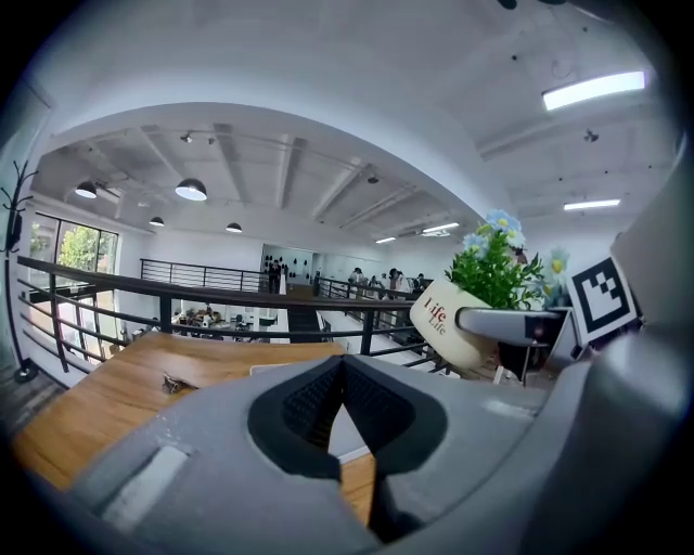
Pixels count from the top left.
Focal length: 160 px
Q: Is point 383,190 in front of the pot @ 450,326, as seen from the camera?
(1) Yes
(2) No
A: (2) No
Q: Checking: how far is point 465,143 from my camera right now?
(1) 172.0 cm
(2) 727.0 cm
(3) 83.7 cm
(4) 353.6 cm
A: (1) 172.0 cm
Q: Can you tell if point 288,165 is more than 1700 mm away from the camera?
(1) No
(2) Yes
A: (2) Yes
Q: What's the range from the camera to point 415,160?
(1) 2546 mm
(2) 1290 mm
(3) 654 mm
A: (2) 1290 mm
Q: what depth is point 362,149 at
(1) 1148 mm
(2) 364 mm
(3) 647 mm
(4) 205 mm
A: (1) 1148 mm
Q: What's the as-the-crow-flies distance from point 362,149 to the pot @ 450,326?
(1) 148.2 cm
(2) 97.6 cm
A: (1) 148.2 cm
